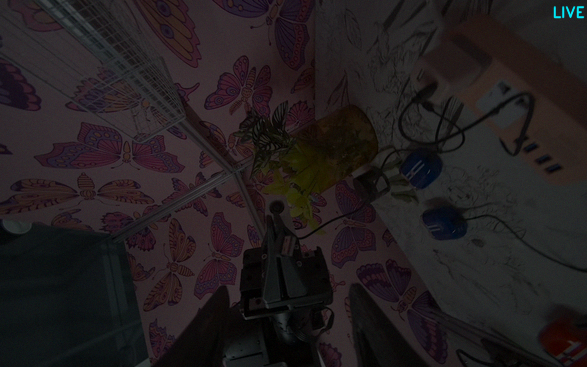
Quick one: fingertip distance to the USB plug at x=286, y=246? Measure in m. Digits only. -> 0.091
